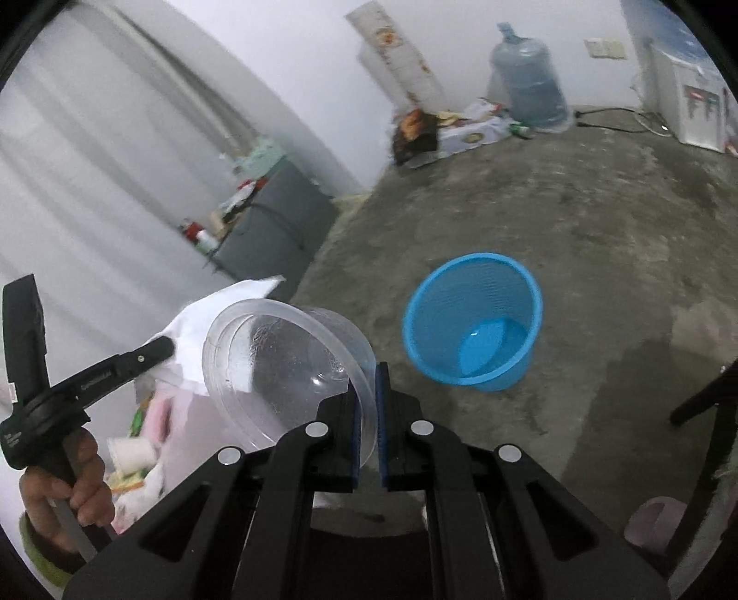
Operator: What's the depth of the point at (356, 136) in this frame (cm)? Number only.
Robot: 122.5
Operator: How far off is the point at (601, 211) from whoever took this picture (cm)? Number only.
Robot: 56.0
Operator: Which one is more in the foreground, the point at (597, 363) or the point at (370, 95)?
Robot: point at (597, 363)
